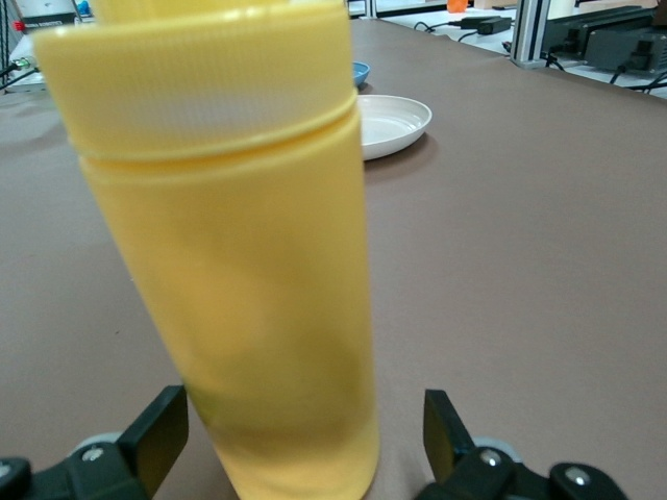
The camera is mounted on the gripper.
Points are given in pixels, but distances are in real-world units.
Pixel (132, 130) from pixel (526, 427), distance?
7.1 inches
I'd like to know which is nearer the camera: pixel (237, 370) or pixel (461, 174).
Pixel (237, 370)
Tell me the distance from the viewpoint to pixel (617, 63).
26.2 inches
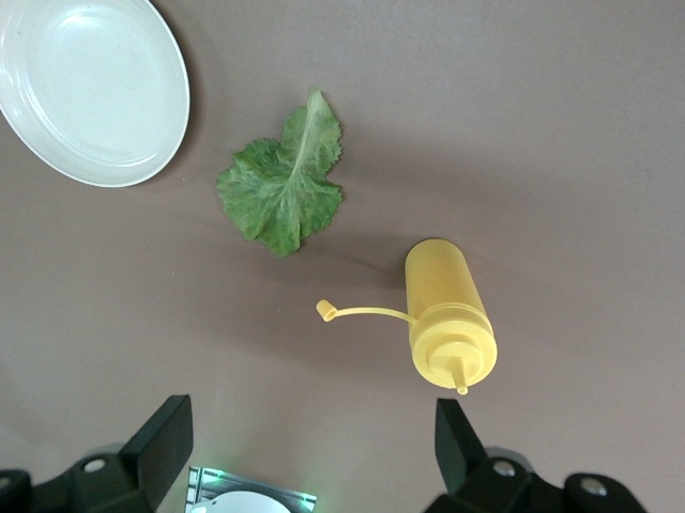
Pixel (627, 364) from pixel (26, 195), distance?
28.1 inches
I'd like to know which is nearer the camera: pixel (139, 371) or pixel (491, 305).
Pixel (491, 305)
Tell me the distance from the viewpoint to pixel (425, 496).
23.3 inches
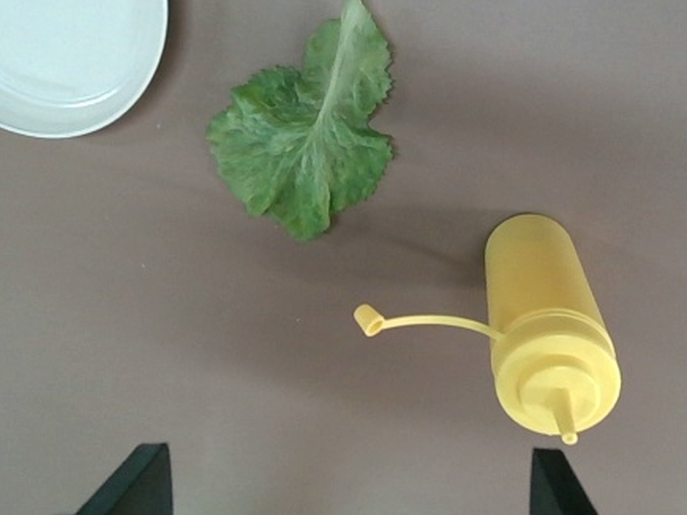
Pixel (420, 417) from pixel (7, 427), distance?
15.4 inches
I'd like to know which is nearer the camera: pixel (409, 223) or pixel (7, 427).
Pixel (409, 223)
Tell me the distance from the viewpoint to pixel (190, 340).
20.7 inches
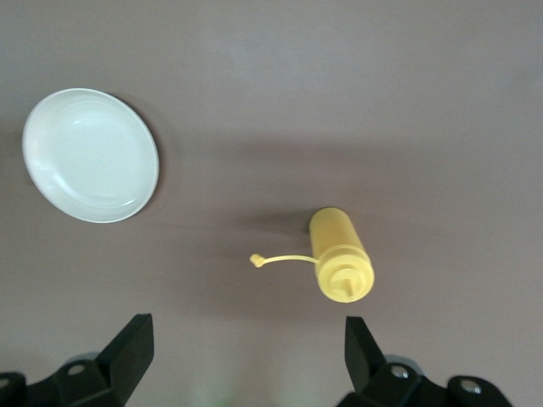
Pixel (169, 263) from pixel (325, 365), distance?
13.5 inches
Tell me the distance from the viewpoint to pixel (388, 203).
19.9 inches
